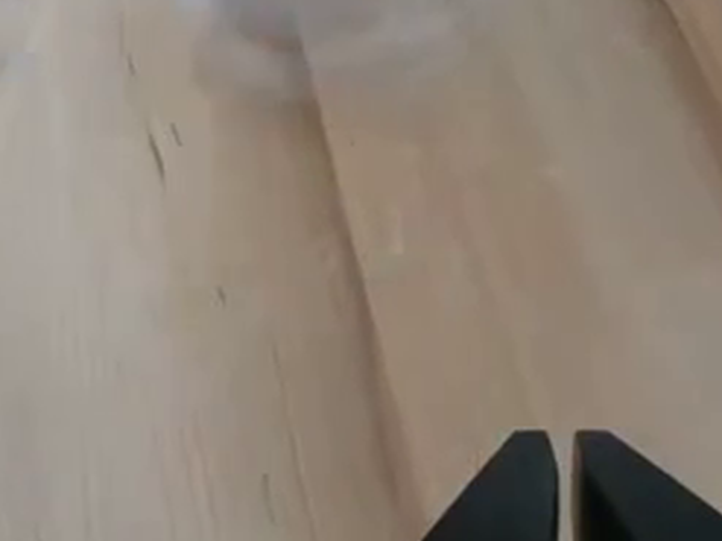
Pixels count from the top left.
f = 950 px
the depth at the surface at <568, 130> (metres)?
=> Approx. 0.185 metres
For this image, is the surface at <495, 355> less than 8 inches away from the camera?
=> Yes
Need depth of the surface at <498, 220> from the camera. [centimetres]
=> Approx. 17.4 centimetres
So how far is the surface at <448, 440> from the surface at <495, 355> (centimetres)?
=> Approx. 1.7 centimetres
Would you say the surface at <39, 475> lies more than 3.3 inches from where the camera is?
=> Yes
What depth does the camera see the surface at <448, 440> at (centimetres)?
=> Approx. 15.2 centimetres
